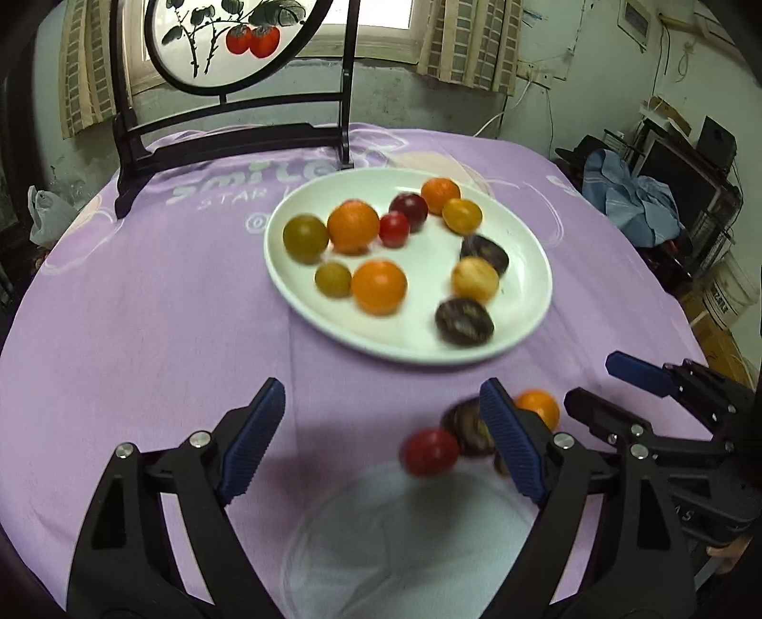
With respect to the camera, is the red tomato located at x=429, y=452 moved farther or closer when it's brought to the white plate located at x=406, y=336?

Farther

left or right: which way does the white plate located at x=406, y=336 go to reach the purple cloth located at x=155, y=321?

Left

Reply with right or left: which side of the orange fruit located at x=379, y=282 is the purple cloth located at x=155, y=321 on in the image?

Left

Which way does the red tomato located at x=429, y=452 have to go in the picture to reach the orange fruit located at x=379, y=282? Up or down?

Up

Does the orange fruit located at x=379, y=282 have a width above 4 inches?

Nope

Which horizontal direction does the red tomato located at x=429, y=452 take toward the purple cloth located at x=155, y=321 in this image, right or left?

Left

